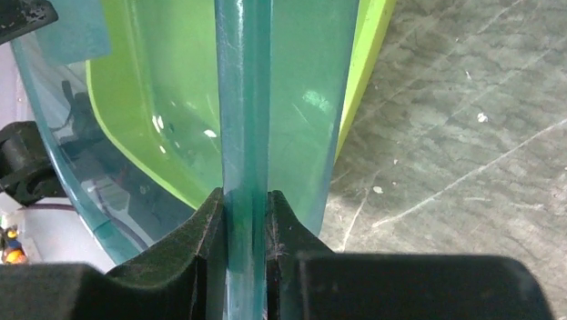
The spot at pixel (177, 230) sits 9.9 cm from the camera.
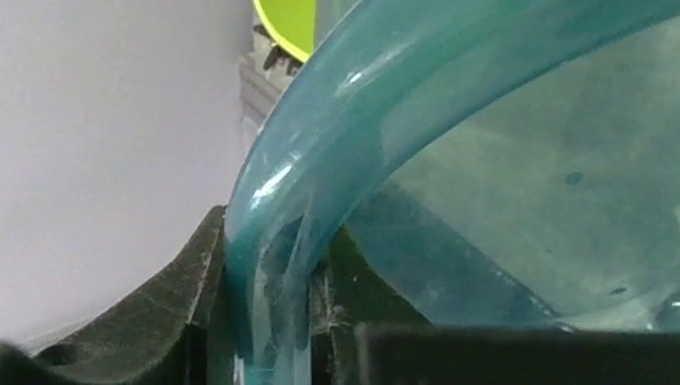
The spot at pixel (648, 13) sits 7.6 cm from the camera.
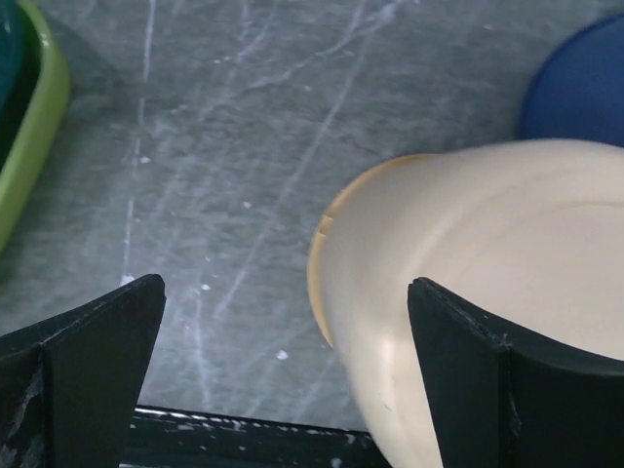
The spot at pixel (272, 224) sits 43.2 cm from the camera.
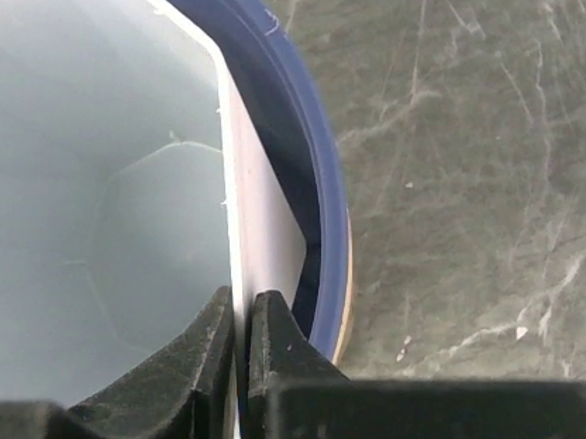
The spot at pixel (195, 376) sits 8.8 cm from the camera.
